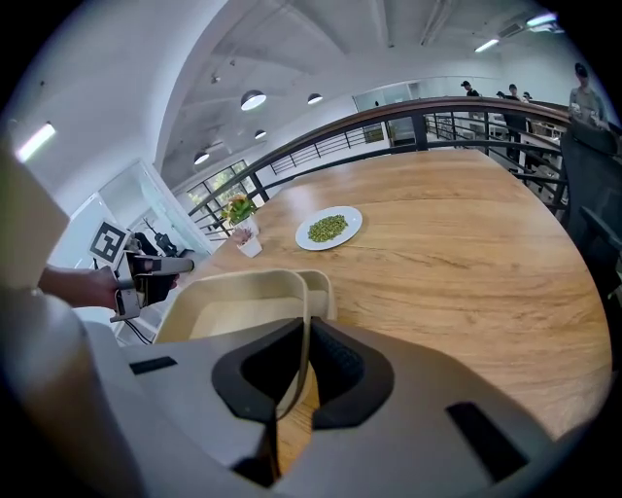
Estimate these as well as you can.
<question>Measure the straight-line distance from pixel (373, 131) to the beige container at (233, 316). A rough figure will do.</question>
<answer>6.5m</answer>
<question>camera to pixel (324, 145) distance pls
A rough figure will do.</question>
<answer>5.5m</answer>
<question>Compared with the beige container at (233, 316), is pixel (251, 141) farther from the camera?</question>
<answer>Yes</answer>
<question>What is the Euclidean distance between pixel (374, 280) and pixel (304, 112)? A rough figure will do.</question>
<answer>6.8m</answer>
